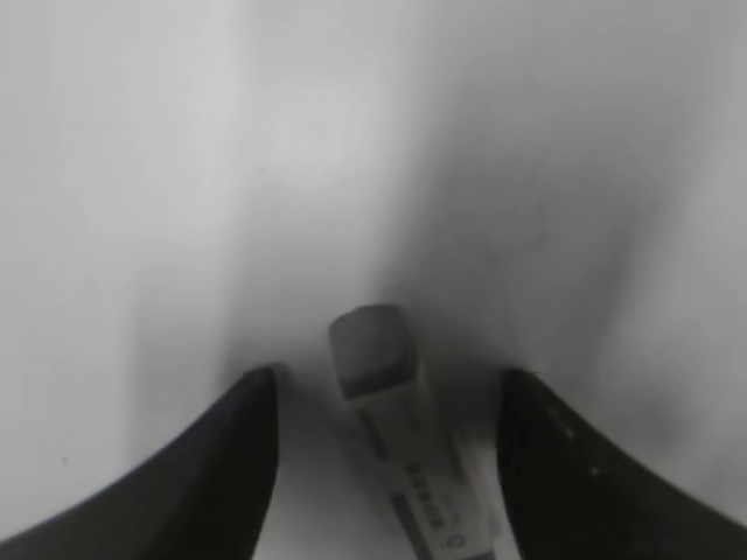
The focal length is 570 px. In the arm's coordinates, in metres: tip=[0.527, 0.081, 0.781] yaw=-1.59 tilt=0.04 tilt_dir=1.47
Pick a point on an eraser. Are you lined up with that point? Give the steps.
Eraser: pixel (391, 408)
Going straight down, the gripper lands at: (387, 429)
Error right in the picture ≈ 0.001 m
Error up in the picture ≈ 0.005 m
Picture right, in the arm's axes = (cos(yaw), sin(yaw)) = (cos(-1.59), sin(-1.59)) = (-0.019, -1.000)
Picture up, in the arm's axes = (-sin(yaw), cos(yaw)) = (1.000, -0.019)
Move = error right × picture right + error up × picture up = 0.001 × (-0.019, -1.000) + 0.005 × (1.000, -0.019) = (0.005, -0.001) m
Target = tip + move = (0.527, 0.081) + (0.005, -0.001) = (0.532, 0.080) m
Distance to move = √(0.005² + (-0.001)²) = 0.005 m
Lined up (within 0.02 m)? 0.005 < 0.02, so yes
